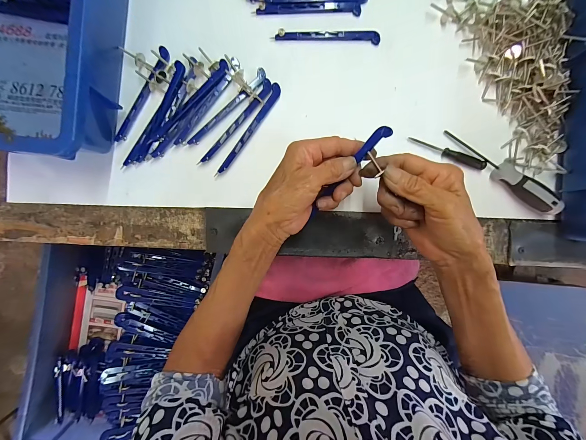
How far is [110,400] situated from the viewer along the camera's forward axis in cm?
39.6

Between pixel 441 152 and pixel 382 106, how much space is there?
8.8 centimetres

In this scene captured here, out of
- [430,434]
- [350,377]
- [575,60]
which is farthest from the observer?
[575,60]

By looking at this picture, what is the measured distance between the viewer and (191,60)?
292 mm

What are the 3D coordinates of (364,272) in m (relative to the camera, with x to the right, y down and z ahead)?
(0.104, 0.076, 0.369)

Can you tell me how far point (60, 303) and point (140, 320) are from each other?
0.165m

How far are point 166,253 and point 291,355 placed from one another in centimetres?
26.3

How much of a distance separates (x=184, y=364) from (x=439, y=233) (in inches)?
10.33

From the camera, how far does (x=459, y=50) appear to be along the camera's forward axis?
1.004 feet

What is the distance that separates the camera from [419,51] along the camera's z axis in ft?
1.002

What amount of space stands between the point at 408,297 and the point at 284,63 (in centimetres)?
43.9

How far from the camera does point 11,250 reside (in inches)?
39.06

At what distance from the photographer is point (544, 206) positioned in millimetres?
287

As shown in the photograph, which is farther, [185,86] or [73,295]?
[73,295]

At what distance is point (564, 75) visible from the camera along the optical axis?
10.67 inches

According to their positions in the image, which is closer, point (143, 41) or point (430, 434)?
point (430, 434)

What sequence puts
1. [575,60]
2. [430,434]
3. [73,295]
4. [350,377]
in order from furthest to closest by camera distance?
[73,295], [575,60], [350,377], [430,434]

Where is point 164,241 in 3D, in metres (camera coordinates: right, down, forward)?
(-0.151, 0.025, 0.303)

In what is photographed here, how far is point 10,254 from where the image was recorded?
99.2 cm

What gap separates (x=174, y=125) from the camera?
29.5cm

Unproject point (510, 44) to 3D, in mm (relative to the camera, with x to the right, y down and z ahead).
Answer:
(247, -199, 290)

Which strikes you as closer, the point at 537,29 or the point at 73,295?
the point at 537,29

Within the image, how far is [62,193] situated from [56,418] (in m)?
0.449
